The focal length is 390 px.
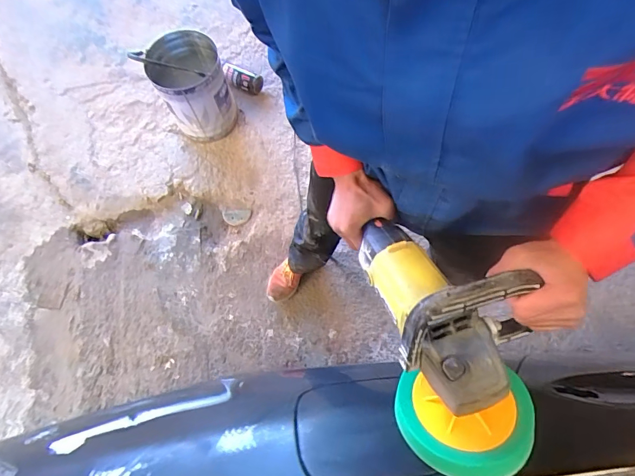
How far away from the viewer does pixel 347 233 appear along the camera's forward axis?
59.6 centimetres

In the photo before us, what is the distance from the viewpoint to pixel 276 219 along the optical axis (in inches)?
63.67

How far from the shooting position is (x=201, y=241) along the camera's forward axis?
1611 mm

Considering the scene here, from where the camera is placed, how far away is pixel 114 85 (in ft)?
6.176

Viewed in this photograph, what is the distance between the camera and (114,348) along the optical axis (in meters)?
1.485

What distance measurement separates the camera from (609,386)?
1.845 feet

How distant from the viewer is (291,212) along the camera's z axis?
1.631 metres

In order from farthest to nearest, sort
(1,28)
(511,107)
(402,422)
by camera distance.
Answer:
(1,28)
(402,422)
(511,107)

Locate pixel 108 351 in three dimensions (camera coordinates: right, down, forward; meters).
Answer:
(-0.797, 0.430, 1.483)

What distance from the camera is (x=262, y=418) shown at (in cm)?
53.8

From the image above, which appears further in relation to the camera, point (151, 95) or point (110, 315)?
point (151, 95)

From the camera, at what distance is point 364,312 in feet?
4.970

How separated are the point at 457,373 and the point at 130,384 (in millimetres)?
1364

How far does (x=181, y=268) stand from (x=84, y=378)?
52.3 centimetres

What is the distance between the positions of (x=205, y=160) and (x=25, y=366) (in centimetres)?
104.4

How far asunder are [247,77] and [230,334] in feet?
3.731

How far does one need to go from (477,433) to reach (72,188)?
185.4 centimetres

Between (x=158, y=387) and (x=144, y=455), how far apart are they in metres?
1.013

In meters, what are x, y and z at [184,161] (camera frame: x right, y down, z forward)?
(-0.578, -0.333, 1.696)

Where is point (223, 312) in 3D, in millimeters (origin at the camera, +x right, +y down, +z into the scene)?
(-362, 285, 1496)

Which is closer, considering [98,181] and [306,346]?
[306,346]

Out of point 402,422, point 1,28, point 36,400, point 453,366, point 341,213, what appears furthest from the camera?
point 1,28

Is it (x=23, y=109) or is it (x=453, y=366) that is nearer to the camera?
(x=453, y=366)
